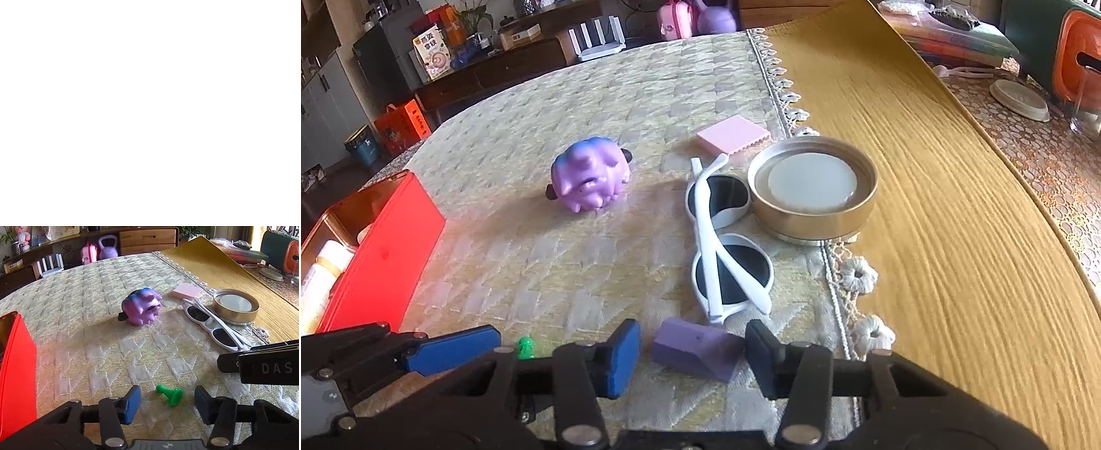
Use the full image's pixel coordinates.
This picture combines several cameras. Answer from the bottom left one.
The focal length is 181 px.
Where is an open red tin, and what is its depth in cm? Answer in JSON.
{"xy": [13, 369], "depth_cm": 12.1}
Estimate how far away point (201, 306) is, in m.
0.24
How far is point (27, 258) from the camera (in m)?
1.17
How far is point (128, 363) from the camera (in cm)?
19.6
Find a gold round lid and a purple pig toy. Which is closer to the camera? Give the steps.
Gold round lid: pixel (235, 306), depth ≈ 25.5 cm
Purple pig toy: pixel (143, 309), depth ≈ 21.9 cm
Depths: 21.9 < 25.5
Closer: purple pig toy
